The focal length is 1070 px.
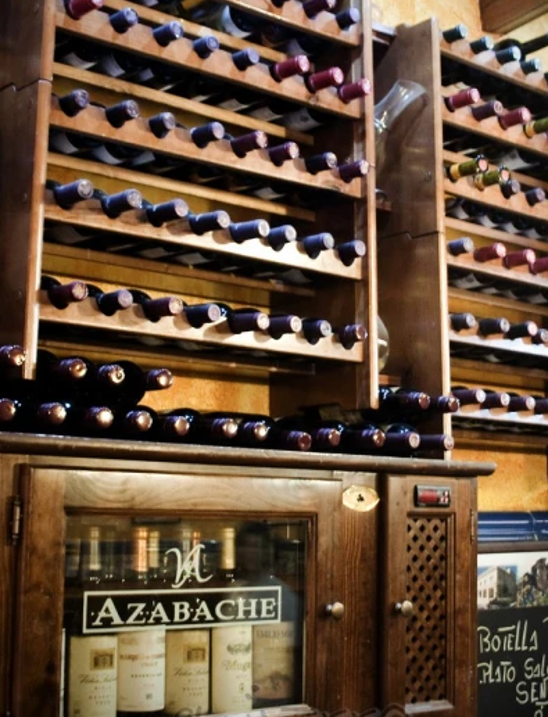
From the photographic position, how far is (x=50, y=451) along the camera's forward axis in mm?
1726

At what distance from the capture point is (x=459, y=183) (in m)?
2.81

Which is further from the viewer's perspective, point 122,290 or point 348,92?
point 348,92

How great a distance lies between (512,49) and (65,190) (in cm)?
154

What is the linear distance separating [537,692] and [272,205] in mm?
1695

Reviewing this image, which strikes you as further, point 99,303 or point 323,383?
point 323,383

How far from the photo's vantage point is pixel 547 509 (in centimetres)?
341

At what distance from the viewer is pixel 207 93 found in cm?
242

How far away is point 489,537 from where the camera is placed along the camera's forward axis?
3191mm

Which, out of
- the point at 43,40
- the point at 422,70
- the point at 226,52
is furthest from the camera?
the point at 422,70

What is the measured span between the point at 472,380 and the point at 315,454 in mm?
1254

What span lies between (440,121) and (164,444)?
134 centimetres

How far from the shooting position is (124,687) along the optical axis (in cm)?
185

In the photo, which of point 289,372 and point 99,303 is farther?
point 289,372

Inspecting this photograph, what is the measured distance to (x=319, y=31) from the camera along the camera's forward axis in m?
2.47

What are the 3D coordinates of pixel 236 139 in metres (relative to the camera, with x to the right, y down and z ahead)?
(-0.08, -0.47, 2.25)

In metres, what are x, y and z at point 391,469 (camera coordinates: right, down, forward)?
(0.24, 0.23, 2.21)

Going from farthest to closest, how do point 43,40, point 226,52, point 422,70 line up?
1. point 422,70
2. point 226,52
3. point 43,40

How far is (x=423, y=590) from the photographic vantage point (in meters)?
2.26

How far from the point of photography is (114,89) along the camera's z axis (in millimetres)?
2180

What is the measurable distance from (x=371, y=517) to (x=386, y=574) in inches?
4.7

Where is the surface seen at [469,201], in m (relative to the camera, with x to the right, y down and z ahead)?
(0.54, -0.43, 2.93)

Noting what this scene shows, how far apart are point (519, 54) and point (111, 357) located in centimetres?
148
